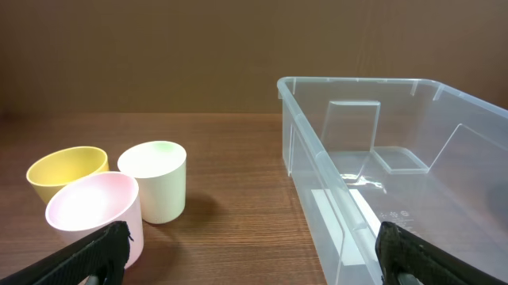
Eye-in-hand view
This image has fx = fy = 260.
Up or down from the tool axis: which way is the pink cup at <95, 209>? Down
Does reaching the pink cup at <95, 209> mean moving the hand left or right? Left
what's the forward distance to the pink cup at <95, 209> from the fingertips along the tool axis About 14.5 cm
